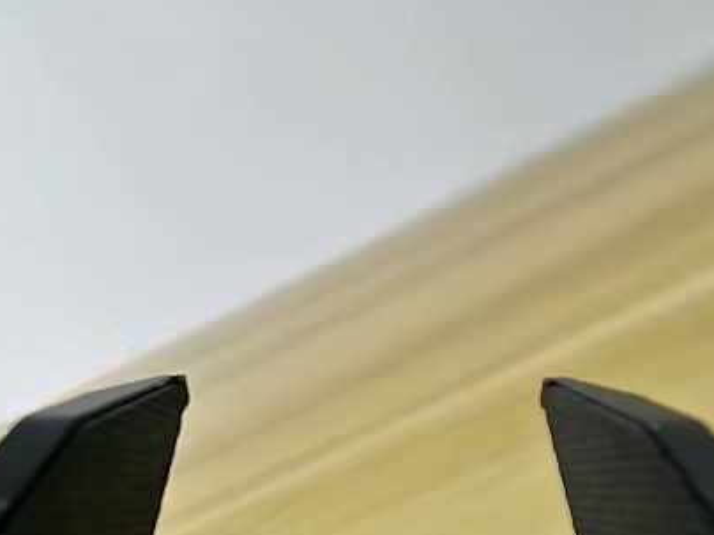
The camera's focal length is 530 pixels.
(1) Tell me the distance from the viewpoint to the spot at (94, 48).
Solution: 20.3 inches
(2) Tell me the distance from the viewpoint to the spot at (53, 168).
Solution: 21.7 inches
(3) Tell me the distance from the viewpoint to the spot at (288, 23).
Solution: 20.0 inches
